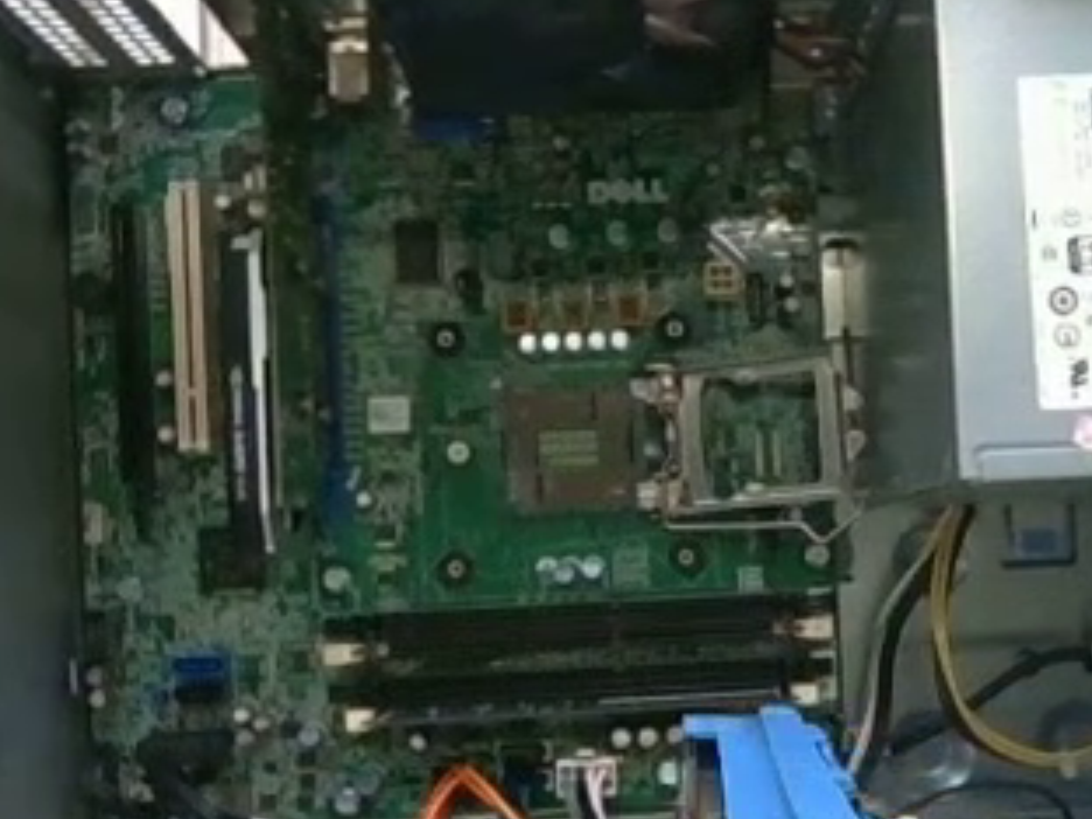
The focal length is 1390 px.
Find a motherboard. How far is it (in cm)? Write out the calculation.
Pixel: (470, 411)
Edge pixels: (79, 453), (853, 433)
Size in the image = √((853 − 79)² + (453 − 433)²) = 774 px
True size ≈ 24.8 cm
Depth = focal length × true size ÷ size in the image = 1390 × 24.8 ÷ 774 = 44.5 cm
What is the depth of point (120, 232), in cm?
44.0
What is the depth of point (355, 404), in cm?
45.2
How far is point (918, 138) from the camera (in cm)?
34.6
